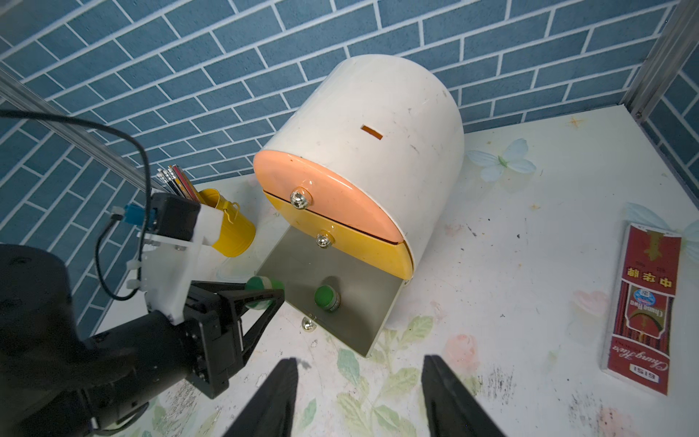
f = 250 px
* **the white round-topped chest near column 378, row 113 side relative to gripper (left/right):** Right.
* **the white round-topped chest near column 378, row 113 distance along gripper axis:** 21 centimeters.
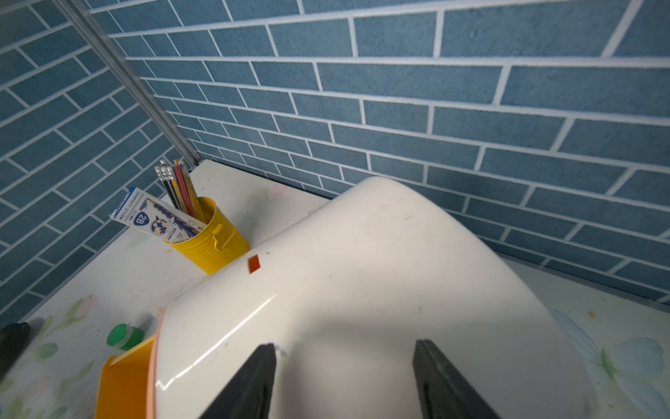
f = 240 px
* **the chest shell near column 363, row 290 side relative to gripper (left/right):** Right.
* **the pencil cup near column 214, row 247 distance along gripper axis:** 26 centimeters.
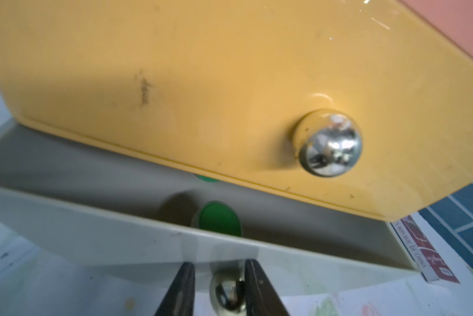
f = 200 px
* **the red booklet near column 424, row 250 side relative to gripper (left/right):** Right.
* **the red booklet near column 424, row 250 distance along gripper axis:** 14 centimeters.
